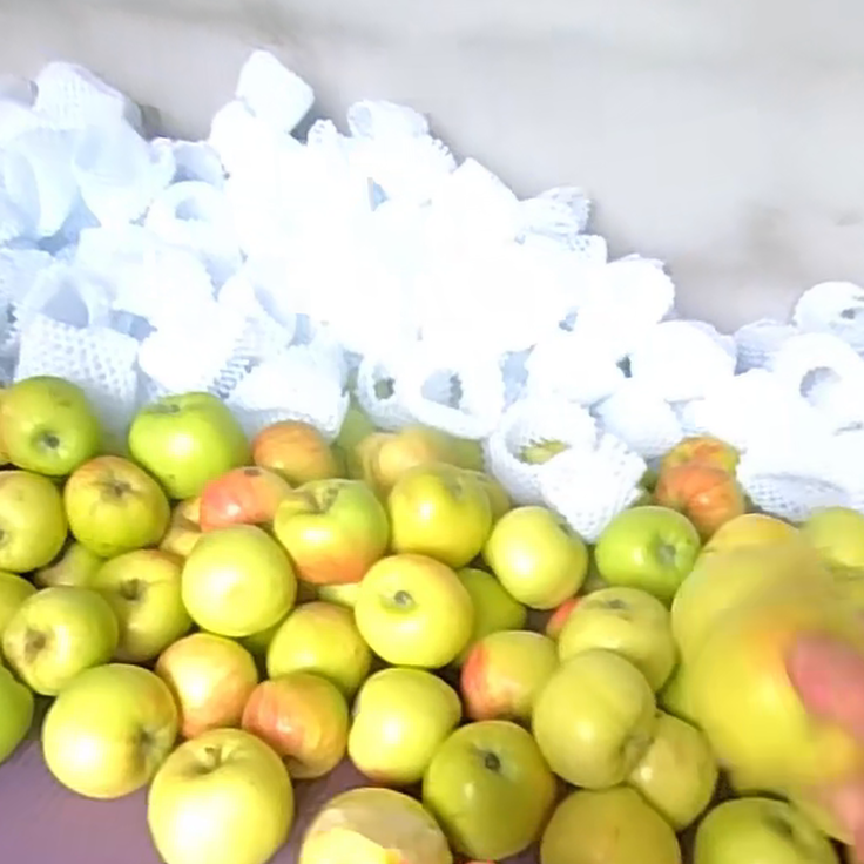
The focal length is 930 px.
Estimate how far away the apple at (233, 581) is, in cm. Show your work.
Endpoints: (181, 582), (298, 582)
Real size ≈ 6.8 cm
Apparent size = 298 − 181 = 117 px
Distance from the camera = focal length × real size / apparent size = 930 × 6.8 / 117 = 54.1 cm
